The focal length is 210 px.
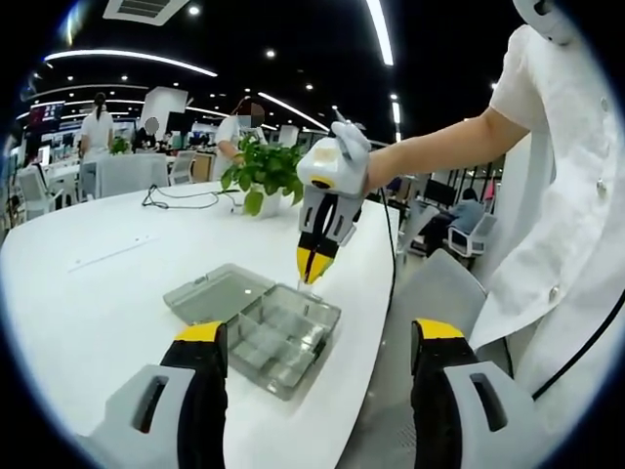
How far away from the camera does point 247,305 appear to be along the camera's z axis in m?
0.285

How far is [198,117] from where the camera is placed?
4.504 meters

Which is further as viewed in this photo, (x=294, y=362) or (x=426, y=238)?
(x=426, y=238)

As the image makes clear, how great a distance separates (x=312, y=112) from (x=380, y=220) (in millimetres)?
4971

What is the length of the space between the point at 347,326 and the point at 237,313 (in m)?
0.183

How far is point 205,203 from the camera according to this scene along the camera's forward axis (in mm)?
773

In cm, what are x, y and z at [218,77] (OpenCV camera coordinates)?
(-227.9, -358.4, 331.7)

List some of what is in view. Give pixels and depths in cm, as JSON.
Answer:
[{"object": "potted plant", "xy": [265, 175], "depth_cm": 67.0}, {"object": "box", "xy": [258, 326], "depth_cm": 23.2}]

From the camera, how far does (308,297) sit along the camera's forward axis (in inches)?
12.47

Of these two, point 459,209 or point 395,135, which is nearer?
point 459,209

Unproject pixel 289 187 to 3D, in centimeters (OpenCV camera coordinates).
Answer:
(-9.9, -16.6, 72.1)

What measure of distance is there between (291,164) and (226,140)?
3.043ft

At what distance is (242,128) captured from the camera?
140.5 cm

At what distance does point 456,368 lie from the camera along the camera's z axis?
0.178ft

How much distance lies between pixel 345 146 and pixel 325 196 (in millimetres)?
82

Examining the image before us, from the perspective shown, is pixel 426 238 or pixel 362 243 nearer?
pixel 362 243

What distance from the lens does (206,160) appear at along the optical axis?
4.130 meters

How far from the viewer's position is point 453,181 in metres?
3.927
